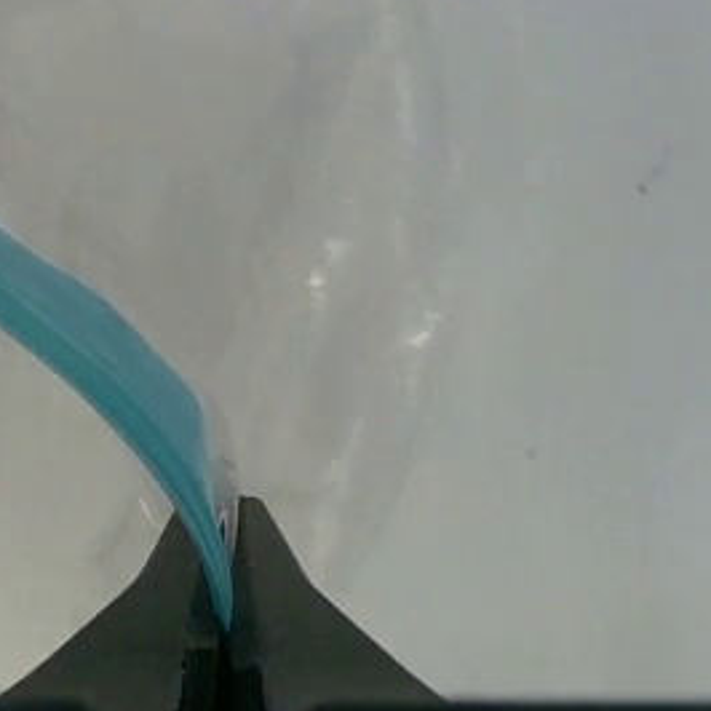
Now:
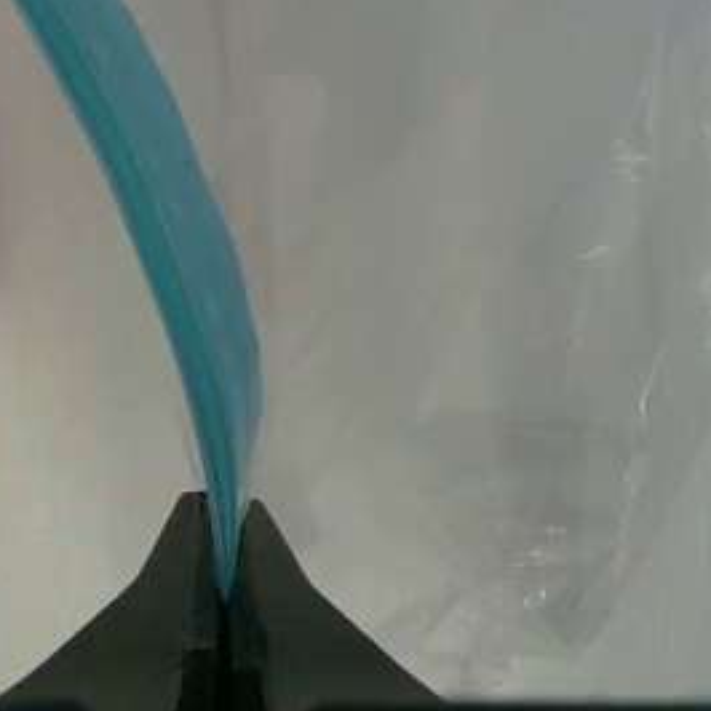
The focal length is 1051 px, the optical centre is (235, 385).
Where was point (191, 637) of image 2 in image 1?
on the gripper
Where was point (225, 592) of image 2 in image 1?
on the gripper
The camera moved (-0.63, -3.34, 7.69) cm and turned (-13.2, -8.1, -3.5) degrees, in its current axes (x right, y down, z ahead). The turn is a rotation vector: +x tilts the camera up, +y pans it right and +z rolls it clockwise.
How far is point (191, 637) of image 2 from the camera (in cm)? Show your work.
Same point in image 1: it moves with the camera, so can't triangulate
Depth by eye ≈ 9.4 cm
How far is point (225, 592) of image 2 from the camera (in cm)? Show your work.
Same point in image 1: it moves with the camera, so can't triangulate
Depth by eye ≈ 10.8 cm
